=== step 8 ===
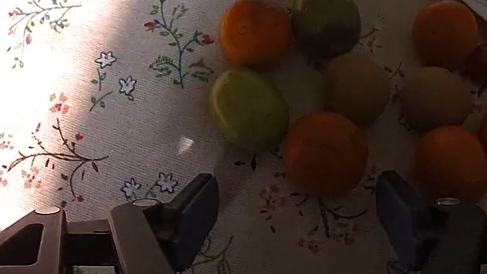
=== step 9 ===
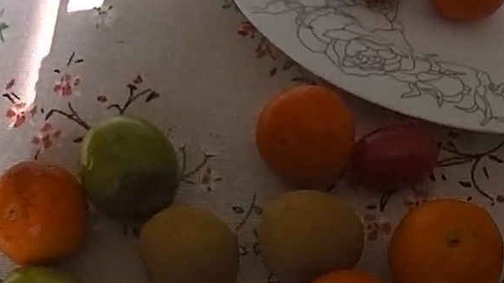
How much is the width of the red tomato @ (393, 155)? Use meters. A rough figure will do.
0.03 metres
